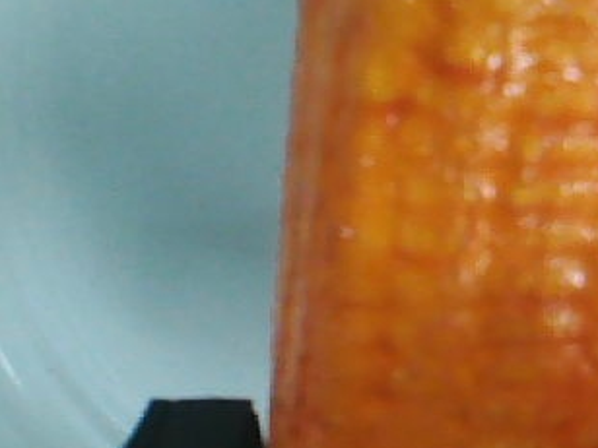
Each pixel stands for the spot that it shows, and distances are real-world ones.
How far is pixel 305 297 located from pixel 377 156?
0.015 m

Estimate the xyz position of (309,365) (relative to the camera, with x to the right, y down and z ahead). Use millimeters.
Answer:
(1, 13, 86)

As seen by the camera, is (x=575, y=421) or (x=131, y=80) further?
(x=131, y=80)

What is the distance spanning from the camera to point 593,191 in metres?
0.079

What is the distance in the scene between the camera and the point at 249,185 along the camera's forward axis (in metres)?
0.177

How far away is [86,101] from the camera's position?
0.185 meters

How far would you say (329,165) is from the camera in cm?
8.3

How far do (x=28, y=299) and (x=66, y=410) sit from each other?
0.022 meters

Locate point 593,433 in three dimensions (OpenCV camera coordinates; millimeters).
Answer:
(26, 19, 84)

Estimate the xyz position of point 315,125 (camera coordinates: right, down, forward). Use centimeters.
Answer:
(0.1, -0.9, 8.5)

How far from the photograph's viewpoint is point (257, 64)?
0.570 ft

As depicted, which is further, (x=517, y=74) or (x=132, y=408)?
(x=132, y=408)

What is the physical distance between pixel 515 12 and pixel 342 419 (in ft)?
0.126

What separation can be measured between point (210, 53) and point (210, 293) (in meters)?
0.044

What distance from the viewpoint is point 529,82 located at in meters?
0.077

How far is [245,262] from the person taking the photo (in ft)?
0.585

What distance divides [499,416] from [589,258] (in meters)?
0.016

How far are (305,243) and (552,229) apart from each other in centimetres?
2.2

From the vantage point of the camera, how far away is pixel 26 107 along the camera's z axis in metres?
0.188

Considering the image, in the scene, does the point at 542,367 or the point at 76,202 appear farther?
the point at 76,202

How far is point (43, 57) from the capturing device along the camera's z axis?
0.610ft
